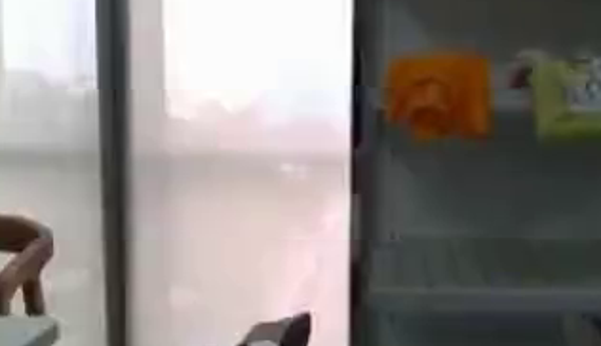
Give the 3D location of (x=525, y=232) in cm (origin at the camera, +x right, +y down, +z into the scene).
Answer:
(54.2, 14.5, 144.9)

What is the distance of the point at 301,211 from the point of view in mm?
1729

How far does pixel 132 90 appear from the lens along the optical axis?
1816mm

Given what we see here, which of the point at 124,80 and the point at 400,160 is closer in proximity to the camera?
the point at 400,160

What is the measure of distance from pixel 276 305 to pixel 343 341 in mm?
209

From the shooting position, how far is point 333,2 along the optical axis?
1.66 m

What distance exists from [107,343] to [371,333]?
825 mm

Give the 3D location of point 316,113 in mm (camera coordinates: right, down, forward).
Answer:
(49, -160, 1693)

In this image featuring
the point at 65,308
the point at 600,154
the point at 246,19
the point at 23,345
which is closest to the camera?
the point at 23,345

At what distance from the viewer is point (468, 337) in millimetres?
1451

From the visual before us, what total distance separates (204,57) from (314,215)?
0.52 metres

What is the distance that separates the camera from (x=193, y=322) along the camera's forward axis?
1.84 metres

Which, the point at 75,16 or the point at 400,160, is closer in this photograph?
the point at 400,160

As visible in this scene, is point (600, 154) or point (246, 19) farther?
point (246, 19)

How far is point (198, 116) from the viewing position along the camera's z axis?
1780 mm

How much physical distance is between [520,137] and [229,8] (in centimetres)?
84.6

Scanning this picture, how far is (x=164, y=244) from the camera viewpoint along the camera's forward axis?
6.016 feet

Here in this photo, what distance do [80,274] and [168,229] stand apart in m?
0.29

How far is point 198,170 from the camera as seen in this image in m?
1.79

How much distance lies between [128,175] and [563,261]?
3.899 ft

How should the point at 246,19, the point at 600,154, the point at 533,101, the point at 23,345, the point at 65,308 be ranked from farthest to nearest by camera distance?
the point at 65,308, the point at 246,19, the point at 600,154, the point at 533,101, the point at 23,345

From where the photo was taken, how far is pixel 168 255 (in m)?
1.83

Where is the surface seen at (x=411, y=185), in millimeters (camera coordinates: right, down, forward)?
(266, 29, 1469)
